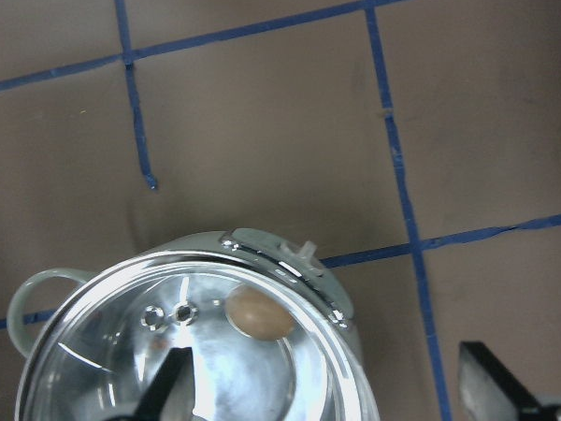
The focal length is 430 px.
[INFO] sensor-to-egg at (259, 315) distance: 34 centimeters
[INFO] the egg at (259, 315) L-R distance from jaws: 4 centimeters to the left
